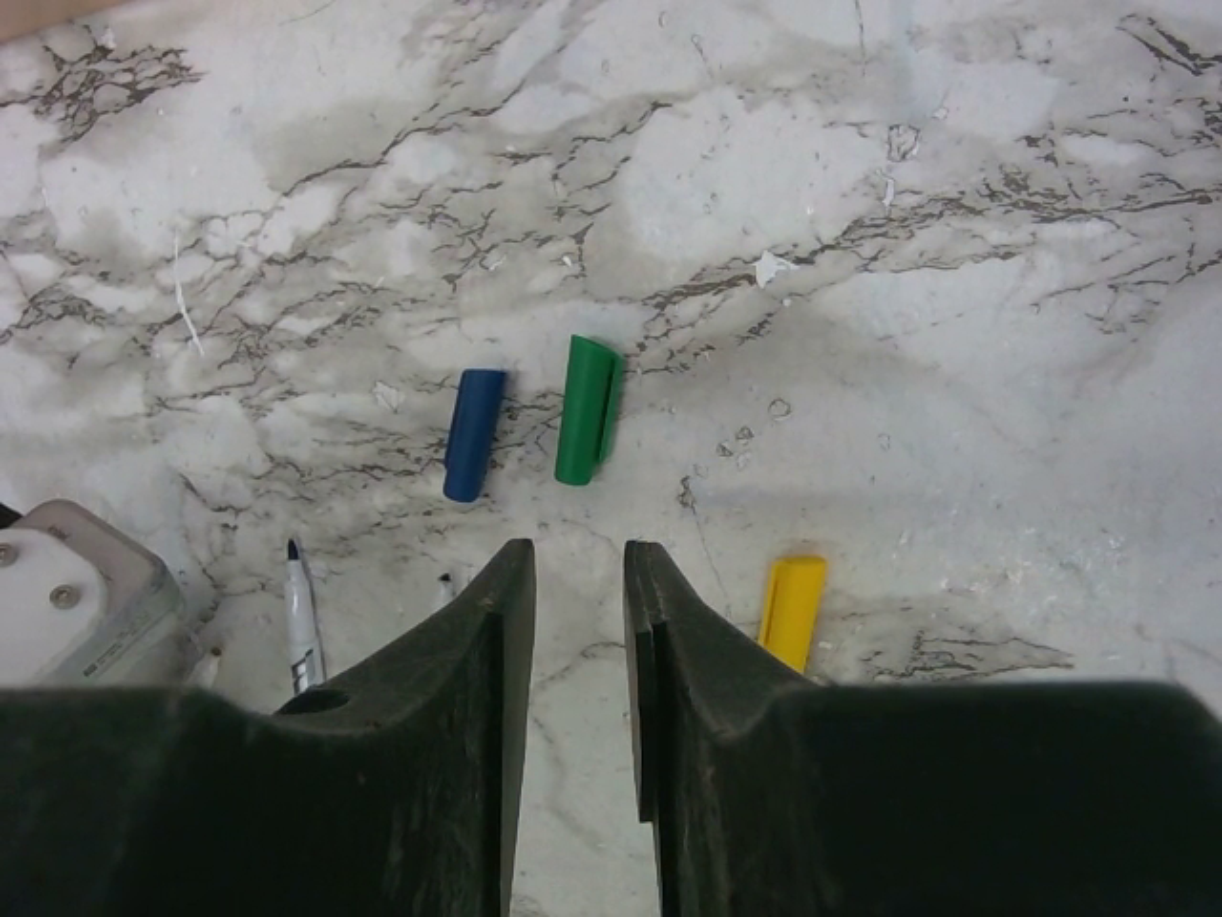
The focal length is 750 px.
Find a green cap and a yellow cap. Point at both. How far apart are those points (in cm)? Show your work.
Green cap: pixel (587, 409), depth ~ 20.9 cm
Yellow cap: pixel (791, 610), depth ~ 20.4 cm
Gap across the image ~ 7.8 cm
Depth gap = 20.9 - 20.4 = 0.5 cm
Total distance = sqrt(gap across the image**2 + depth gap**2) = sqrt(7.8**2 + 0.5**2) = 7.8 cm
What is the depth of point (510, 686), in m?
0.11
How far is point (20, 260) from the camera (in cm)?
26.8
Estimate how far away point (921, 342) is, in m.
0.19
